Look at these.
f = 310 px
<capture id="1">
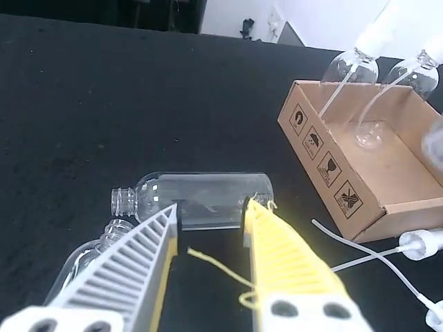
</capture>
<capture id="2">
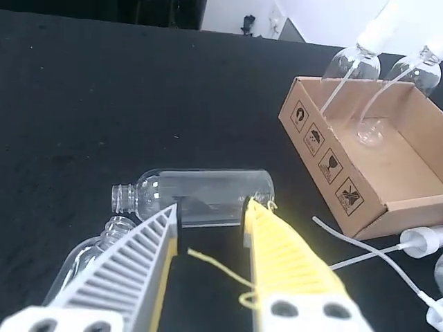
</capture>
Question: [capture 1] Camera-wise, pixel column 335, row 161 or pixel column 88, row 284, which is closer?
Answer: pixel column 88, row 284

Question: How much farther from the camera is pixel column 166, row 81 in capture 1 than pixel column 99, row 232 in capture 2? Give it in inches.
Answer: 6 in

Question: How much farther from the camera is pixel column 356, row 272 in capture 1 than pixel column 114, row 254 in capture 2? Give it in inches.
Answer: 6 in

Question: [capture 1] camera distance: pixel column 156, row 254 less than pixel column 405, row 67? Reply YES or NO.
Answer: YES

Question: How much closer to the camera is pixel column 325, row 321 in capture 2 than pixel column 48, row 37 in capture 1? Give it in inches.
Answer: 11 in

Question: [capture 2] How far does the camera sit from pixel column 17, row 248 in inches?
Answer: 8 in

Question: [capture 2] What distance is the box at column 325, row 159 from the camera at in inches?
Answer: 11 in

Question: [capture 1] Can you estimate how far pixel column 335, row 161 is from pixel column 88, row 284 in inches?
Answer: 9 in

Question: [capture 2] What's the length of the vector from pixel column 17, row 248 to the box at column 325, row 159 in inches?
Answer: 10 in

